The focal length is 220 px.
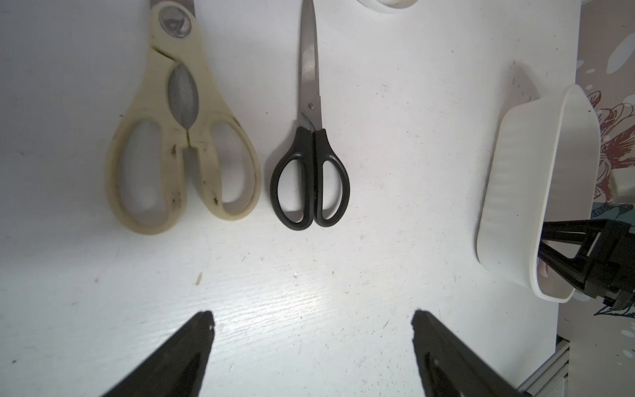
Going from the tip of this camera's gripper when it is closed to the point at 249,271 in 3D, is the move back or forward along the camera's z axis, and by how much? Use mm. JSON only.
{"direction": "forward", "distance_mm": 68}

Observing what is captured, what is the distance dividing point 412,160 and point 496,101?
7.41 inches

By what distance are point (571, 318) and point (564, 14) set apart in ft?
1.963

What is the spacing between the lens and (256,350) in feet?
0.553

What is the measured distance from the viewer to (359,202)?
0.205 metres

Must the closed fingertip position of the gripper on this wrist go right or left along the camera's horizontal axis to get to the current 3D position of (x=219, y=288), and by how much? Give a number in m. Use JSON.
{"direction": "left", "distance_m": 0.066}

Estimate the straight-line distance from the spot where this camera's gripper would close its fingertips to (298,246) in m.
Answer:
0.086

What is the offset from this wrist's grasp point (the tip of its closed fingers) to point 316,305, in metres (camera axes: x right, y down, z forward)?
(0.002, 0.039, 0.096)

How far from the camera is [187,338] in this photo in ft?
0.251

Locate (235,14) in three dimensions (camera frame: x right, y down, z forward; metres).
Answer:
(-0.052, -0.113, 0.149)

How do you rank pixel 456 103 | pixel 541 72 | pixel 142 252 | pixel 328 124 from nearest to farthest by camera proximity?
pixel 142 252, pixel 328 124, pixel 456 103, pixel 541 72

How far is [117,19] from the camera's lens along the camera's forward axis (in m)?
0.122

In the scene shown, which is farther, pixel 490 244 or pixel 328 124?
pixel 490 244

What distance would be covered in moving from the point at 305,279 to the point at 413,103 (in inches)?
7.69

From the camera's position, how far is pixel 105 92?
0.121 meters

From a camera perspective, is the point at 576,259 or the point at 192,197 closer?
the point at 192,197

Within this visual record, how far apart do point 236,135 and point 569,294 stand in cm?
44.2

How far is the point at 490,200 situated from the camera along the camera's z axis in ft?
0.974

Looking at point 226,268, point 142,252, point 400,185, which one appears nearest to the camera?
point 142,252

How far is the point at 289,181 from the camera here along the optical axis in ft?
0.568

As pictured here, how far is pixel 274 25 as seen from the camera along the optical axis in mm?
161

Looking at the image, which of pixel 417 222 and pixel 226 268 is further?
pixel 417 222

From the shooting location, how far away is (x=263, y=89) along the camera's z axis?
16.0cm

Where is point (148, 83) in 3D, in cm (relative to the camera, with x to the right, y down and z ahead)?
(-9.1, -5.7, 12.2)

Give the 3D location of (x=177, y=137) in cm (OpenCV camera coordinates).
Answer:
(-7.8, -3.1, 12.7)

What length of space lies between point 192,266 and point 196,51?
0.123 m

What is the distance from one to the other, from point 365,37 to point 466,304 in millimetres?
329
